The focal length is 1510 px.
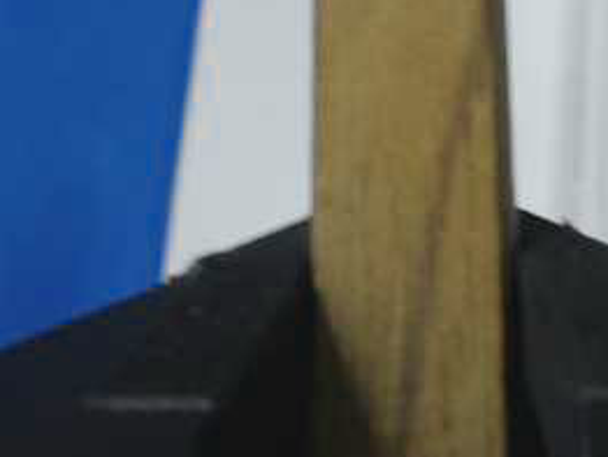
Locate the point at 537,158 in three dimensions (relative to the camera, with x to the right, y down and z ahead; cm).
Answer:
(4.7, -1.4, 30.1)

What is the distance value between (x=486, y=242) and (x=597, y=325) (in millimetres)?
22

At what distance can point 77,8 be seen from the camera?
32.0cm

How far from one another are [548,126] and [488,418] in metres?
0.184

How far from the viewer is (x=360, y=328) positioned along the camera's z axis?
0.128m

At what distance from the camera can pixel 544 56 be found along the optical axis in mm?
310

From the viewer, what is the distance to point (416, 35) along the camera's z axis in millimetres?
129

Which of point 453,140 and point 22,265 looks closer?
point 453,140

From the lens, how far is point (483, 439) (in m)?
0.126

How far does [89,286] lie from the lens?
0.297 m

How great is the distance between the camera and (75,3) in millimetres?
321

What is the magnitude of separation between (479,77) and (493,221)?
12mm

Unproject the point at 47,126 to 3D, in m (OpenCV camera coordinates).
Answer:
(-0.052, -0.021, 0.310)

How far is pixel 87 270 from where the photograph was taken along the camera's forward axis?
0.299 metres

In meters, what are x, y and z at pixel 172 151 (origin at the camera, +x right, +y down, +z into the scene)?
(-0.026, -0.016, 0.309)

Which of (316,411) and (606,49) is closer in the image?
(316,411)

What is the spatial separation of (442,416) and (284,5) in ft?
0.666

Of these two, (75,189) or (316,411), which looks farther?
(75,189)

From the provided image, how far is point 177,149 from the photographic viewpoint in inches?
12.16

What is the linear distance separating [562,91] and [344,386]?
0.188 m
